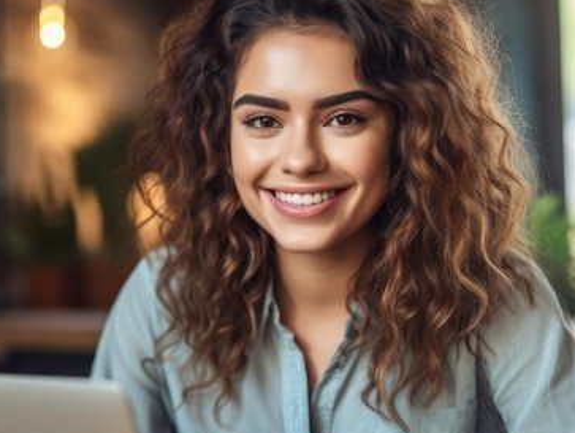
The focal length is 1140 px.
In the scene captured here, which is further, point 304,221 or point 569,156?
point 569,156

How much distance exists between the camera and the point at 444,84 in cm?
146

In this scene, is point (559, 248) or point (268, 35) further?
point (559, 248)

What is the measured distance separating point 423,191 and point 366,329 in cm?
19

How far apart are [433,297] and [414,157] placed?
18 centimetres

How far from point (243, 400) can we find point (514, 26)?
13.9ft

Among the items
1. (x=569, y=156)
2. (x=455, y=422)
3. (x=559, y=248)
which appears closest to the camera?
(x=455, y=422)

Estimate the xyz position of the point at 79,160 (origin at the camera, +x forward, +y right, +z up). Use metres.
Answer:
(3.89, -0.71, 0.19)

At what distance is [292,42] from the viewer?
1.42 m

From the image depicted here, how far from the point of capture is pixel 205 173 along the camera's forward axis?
62.5 inches

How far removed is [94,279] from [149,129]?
75.5 inches

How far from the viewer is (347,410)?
4.71ft

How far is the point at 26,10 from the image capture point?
470 centimetres

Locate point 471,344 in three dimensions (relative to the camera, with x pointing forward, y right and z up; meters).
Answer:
(1.40, 0.22, -0.16)

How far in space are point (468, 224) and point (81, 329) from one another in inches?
62.4

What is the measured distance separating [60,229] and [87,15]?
180 cm

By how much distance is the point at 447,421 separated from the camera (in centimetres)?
140

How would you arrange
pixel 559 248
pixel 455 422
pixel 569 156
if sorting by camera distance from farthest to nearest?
pixel 569 156, pixel 559 248, pixel 455 422

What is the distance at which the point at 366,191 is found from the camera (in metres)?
1.43

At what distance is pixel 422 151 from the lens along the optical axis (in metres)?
1.43

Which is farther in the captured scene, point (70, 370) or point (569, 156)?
point (569, 156)

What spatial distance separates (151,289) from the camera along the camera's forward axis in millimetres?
1623

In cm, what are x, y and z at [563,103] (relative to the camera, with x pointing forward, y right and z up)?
(539, 127, 52)
